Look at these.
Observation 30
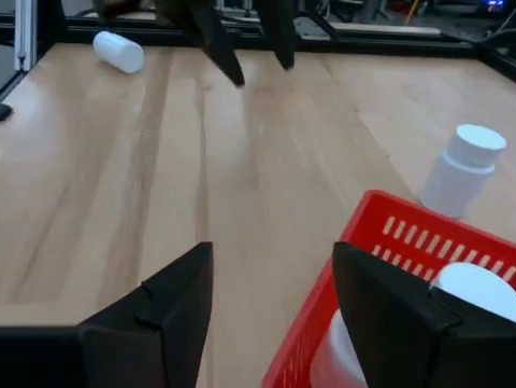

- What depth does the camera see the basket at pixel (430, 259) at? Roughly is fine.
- approximately 23 centimetres
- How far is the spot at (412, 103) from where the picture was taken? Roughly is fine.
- approximately 48 centimetres
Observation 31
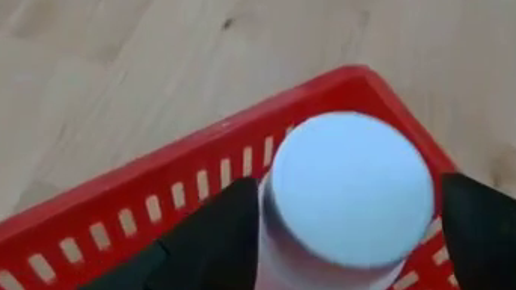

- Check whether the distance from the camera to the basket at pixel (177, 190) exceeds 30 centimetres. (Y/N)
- N
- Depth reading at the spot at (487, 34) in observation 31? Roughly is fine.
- approximately 23 centimetres
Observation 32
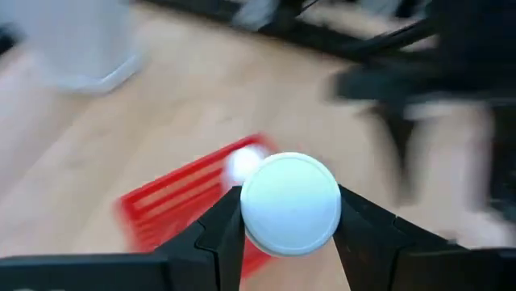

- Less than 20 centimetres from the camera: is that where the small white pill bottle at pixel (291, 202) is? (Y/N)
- Y
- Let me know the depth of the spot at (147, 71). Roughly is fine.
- approximately 39 centimetres
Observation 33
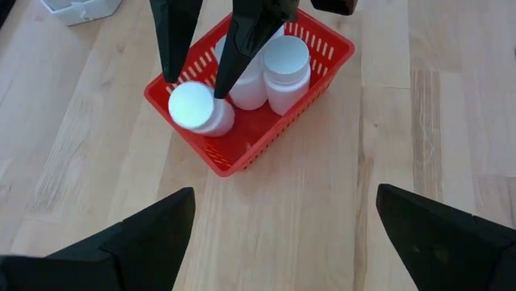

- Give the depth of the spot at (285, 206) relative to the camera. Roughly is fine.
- approximately 24 centimetres
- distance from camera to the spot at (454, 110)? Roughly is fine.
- approximately 24 centimetres
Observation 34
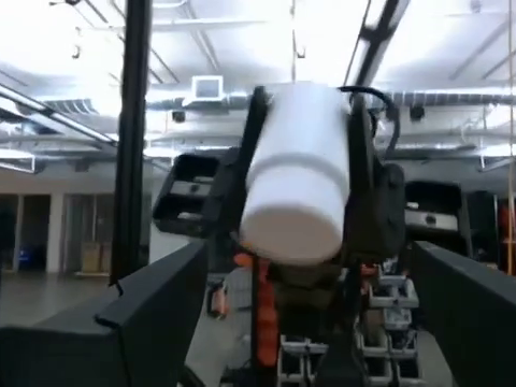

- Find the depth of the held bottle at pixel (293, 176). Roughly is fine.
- approximately 13 centimetres
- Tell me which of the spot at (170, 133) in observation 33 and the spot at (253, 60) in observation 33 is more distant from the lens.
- the spot at (170, 133) in observation 33
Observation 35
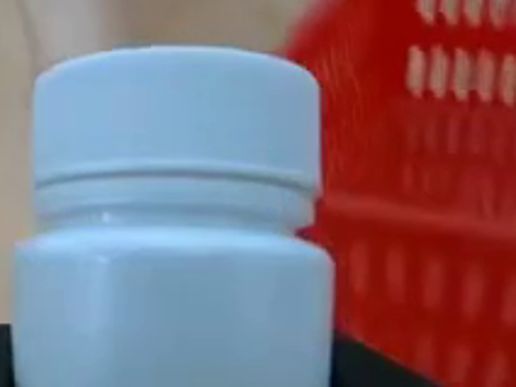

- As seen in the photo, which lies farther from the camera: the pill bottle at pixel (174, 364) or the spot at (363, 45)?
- the spot at (363, 45)
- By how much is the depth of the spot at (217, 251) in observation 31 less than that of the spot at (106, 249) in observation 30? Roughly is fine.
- 17 centimetres
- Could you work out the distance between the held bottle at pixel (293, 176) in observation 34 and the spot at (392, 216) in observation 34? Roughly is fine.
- approximately 8 centimetres
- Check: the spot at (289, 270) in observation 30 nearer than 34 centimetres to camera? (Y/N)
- Y
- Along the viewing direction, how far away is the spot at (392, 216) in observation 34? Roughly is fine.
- approximately 18 centimetres
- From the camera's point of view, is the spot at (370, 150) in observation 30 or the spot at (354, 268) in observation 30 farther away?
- the spot at (370, 150) in observation 30
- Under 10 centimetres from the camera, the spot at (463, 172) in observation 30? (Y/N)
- N
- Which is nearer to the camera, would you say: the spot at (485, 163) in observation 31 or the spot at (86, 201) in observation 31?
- the spot at (86, 201) in observation 31
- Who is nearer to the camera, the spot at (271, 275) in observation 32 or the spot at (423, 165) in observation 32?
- the spot at (271, 275) in observation 32
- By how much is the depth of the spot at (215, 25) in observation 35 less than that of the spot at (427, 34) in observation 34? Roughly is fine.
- 271 centimetres
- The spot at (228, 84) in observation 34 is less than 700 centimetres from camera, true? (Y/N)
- Y
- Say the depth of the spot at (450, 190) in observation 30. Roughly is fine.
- approximately 29 centimetres
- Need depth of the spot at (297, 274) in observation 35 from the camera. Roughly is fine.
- approximately 9 centimetres
